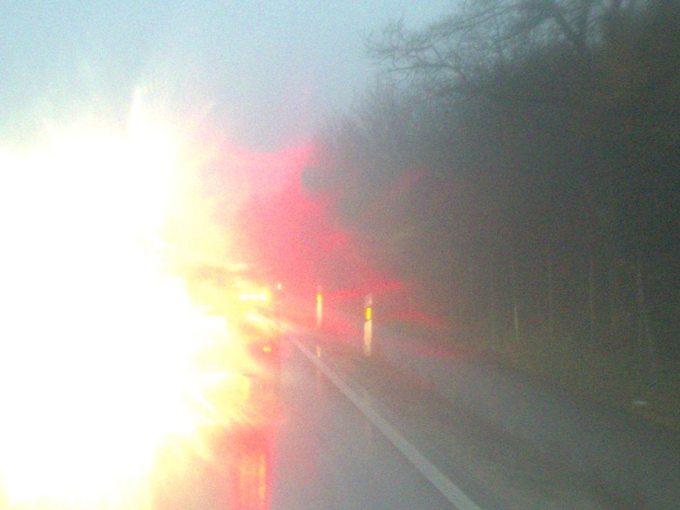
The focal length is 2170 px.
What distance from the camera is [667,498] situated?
44.6 feet

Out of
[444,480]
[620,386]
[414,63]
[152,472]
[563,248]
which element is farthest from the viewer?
[563,248]

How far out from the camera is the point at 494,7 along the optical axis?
4027cm

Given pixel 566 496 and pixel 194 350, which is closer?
pixel 566 496

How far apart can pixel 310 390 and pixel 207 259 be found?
182 centimetres

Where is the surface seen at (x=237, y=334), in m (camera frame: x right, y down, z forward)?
(-1.13, 0.87, 23.79)

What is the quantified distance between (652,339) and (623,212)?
2.56 meters

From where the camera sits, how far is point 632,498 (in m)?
14.9

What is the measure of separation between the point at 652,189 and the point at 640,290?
4.42 m

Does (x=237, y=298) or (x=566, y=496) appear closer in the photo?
(x=566, y=496)

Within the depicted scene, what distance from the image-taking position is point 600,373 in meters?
33.6

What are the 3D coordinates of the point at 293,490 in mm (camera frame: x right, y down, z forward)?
(-515, 2576, 23855)

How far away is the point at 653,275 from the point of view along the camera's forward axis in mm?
37813

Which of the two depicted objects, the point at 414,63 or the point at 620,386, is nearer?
the point at 620,386

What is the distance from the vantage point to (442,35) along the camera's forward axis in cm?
4081

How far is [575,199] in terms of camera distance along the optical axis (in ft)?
150

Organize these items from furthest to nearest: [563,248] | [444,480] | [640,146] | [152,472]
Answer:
1. [563,248]
2. [640,146]
3. [152,472]
4. [444,480]

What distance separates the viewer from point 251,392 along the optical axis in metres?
23.9

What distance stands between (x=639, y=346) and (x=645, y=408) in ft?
48.0

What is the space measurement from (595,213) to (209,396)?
23461mm

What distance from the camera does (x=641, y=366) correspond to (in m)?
35.3

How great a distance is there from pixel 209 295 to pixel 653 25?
6.86 m

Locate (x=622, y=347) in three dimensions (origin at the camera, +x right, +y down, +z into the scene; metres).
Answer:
(5.26, 1.71, 40.76)
